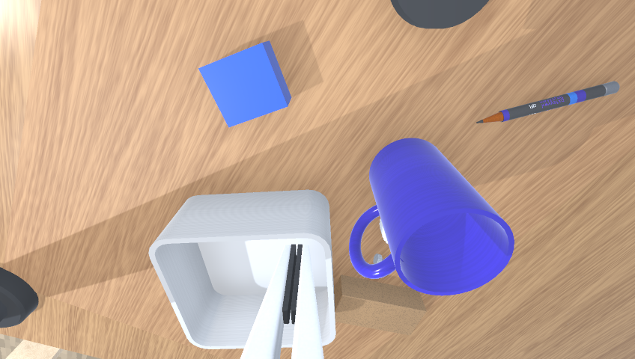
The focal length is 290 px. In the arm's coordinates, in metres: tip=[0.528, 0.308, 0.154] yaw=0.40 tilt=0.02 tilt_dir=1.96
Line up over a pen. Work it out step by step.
Pen: pixel (553, 102)
Spot straight below the gripper: (310, 138)
Error right in the picture ≈ 0.187 m
Error up in the picture ≈ 0.035 m
Picture right, in the arm's axes = (cos(yaw), sin(yaw)) = (cos(0.40), sin(0.40)) = (0.921, 0.389)
Picture up, in the arm's axes = (-sin(yaw), cos(yaw)) = (-0.389, 0.921)
Move = error right * picture right + error up * picture up = 0.187 * (0.921, 0.389) + 0.035 * (-0.389, 0.921) = (0.159, 0.105) m
Goal = tip + move = (0.528, 0.308) + (0.159, 0.105) = (0.687, 0.413) m
Distance to move = sqrt(0.159^2 + 0.105^2) = 0.191 m
Lined up already (within 0.02 m)? 0.191 >= 0.02, so no
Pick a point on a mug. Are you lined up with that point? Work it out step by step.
Mug: pixel (442, 242)
Spot straight below the gripper: (310, 138)
Error right in the picture ≈ 0.102 m
Error up in the picture ≈ -0.058 m
Picture right, in the arm's axes = (cos(yaw), sin(yaw)) = (cos(0.40), sin(0.40)) = (0.921, 0.389)
Picture up, in the arm's axes = (-sin(yaw), cos(yaw)) = (-0.389, 0.921)
Move = error right * picture right + error up * picture up = 0.102 * (0.921, 0.389) + (-0.058) * (-0.389, 0.921) = (0.117, -0.014) m
Goal = tip + move = (0.528, 0.308) + (0.117, -0.014) = (0.645, 0.294) m
Distance to move = sqrt(0.117^2 + (-0.014)^2) = 0.118 m
Lined up (within 0.02 m)? 0.118 >= 0.02, so no
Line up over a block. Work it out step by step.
Block: pixel (247, 84)
Spot straight below the gripper: (310, 138)
Error right in the picture ≈ -0.042 m
Error up in the picture ≈ 0.049 m
Picture right, in the arm's axes = (cos(yaw), sin(yaw)) = (cos(0.40), sin(0.40)) = (0.921, 0.389)
Picture up, in the arm's axes = (-sin(yaw), cos(yaw)) = (-0.389, 0.921)
Move = error right * picture right + error up * picture up = -0.042 * (0.921, 0.389) + 0.049 * (-0.389, 0.921) = (-0.058, 0.029) m
Goal = tip + move = (0.528, 0.308) + (-0.058, 0.029) = (0.470, 0.337) m
Distance to move = sqrt((-0.058)^2 + 0.029^2) = 0.065 m
Lined up already (within 0.02 m)? 0.065 >= 0.02, so no
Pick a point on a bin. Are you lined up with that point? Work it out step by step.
Bin: pixel (240, 271)
Spot straight below the gripper: (310, 138)
Error right in the picture ≈ -0.078 m
Error up in the picture ≈ -0.157 m
Picture right, in the arm's axes = (cos(yaw), sin(yaw)) = (cos(0.40), sin(0.40)) = (0.921, 0.389)
Picture up, in the arm's axes = (-sin(yaw), cos(yaw)) = (-0.389, 0.921)
Move = error right * picture right + error up * picture up = -0.078 * (0.921, 0.389) + (-0.157) * (-0.389, 0.921) = (-0.011, -0.175) m
Goal = tip + move = (0.528, 0.308) + (-0.011, -0.175) = (0.517, 0.133) m
Distance to move = sqrt((-0.011)^2 + (-0.175)^2) = 0.175 m
Lined up (within 0.02 m)? 0.175 >= 0.02, so no
